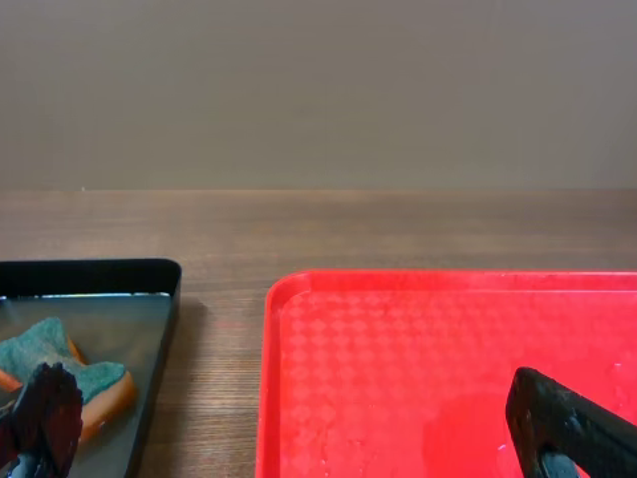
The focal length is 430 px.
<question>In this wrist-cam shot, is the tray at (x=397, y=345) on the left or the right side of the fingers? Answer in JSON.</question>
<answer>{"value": "right"}</answer>
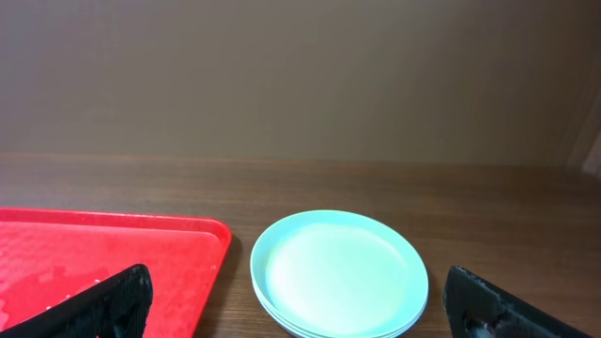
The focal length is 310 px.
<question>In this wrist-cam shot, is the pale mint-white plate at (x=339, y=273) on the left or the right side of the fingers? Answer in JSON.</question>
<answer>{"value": "right"}</answer>
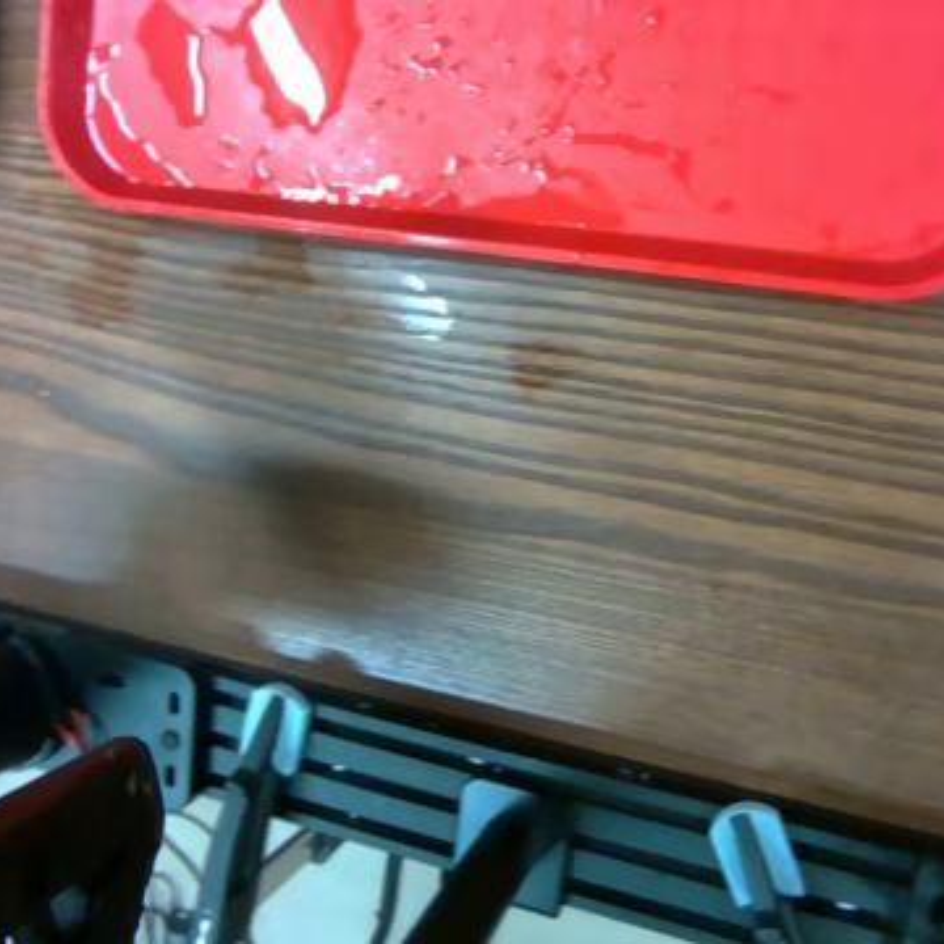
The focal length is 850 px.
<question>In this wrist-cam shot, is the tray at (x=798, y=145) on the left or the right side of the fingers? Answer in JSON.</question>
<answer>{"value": "right"}</answer>
